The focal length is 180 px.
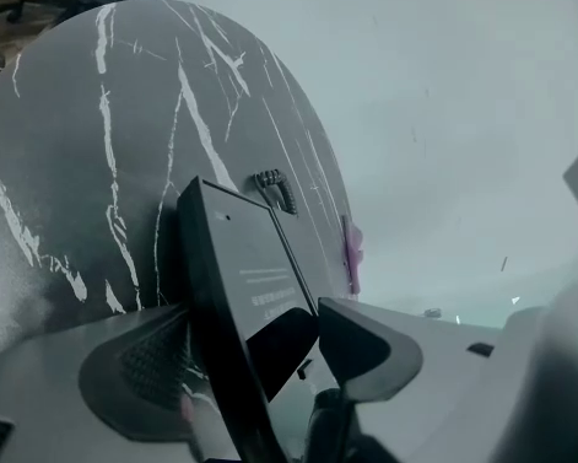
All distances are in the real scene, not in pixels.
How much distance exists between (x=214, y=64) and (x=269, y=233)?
0.607 feet

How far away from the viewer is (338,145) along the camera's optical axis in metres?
0.607

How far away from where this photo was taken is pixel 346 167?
0.643 metres

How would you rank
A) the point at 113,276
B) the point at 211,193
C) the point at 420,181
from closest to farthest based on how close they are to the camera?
the point at 113,276 < the point at 211,193 < the point at 420,181

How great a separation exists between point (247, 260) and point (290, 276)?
4.1 cm

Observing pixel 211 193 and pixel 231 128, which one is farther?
pixel 231 128

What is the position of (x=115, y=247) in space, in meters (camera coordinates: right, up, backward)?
(-0.080, -0.010, -0.065)

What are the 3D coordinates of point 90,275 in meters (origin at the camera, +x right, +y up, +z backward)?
(-0.084, -0.022, -0.053)

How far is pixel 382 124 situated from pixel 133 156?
2.230 feet

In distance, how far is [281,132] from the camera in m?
0.255

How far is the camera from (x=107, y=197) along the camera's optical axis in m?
0.062

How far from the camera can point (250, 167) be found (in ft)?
0.569

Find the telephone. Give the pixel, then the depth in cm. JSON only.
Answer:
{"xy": [237, 284], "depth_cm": 7.6}

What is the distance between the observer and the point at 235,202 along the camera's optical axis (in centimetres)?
10.4

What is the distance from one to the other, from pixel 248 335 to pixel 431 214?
2.650 feet

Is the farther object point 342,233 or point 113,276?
point 342,233

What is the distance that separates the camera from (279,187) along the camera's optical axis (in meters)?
0.206

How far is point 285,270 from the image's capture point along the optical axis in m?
0.116
